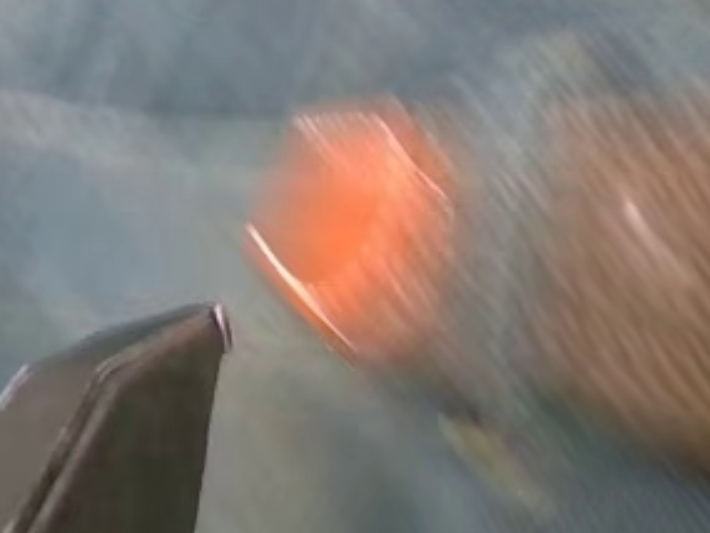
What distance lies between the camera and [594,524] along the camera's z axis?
0.106 metres

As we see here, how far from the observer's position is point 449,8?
143 mm

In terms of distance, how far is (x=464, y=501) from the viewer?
0.118 m

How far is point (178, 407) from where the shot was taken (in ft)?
0.294

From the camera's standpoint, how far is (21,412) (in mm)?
77

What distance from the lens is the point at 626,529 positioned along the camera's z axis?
0.337 ft

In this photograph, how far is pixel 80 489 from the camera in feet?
0.235

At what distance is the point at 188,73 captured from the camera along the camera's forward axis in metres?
0.192
